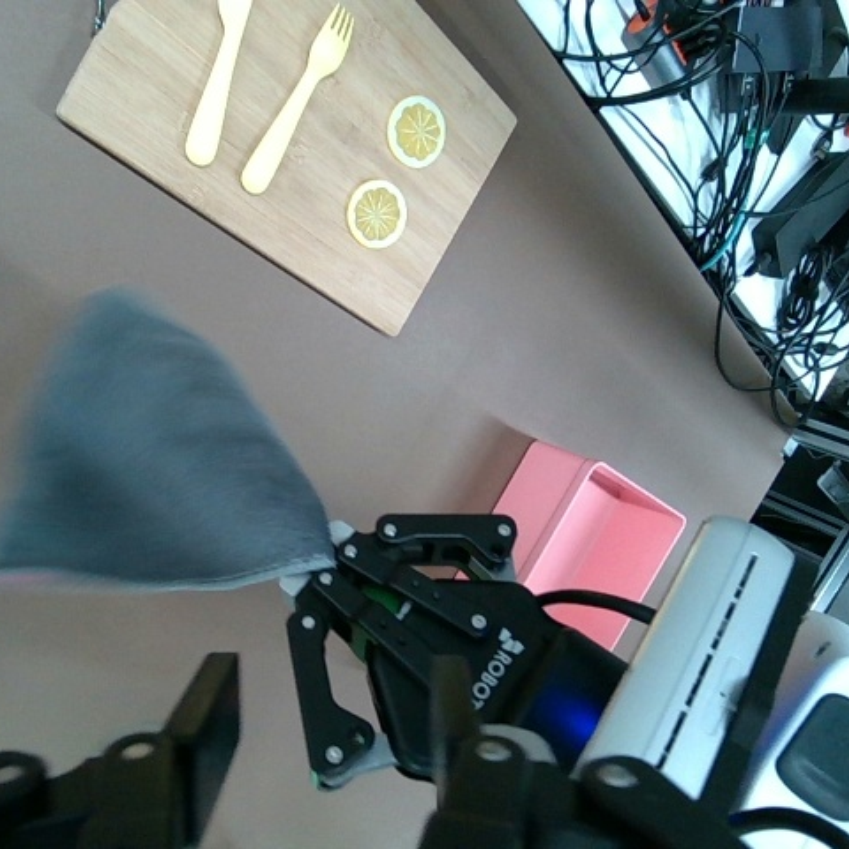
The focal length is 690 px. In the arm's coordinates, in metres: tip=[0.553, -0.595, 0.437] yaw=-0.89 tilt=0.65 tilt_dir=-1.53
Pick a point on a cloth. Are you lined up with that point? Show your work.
Cloth: pixel (144, 460)
Spot straight below the gripper: (171, 464)
Error right in the image ≈ -0.007 m
Error up in the image ≈ -0.004 m
Image right, in the arm's axes = (cos(yaw), sin(yaw)) = (cos(-0.89), sin(-0.89)) = (0.629, -0.777)
Image up, in the arm's axes = (-sin(yaw), cos(yaw)) = (0.777, 0.629)
Move = error right × image right + error up × image up = -0.007 × (0.629, -0.777) + (-0.004) × (0.777, 0.629) = (-0.008, 0.003) m
Target = tip + move = (0.553, -0.595) + (-0.008, 0.003) = (0.545, -0.592) m
Distance to move = √((-0.008)² + 0.003²) = 0.009 m
Lined up (within 0.02 m)? 0.009 < 0.02, so yes
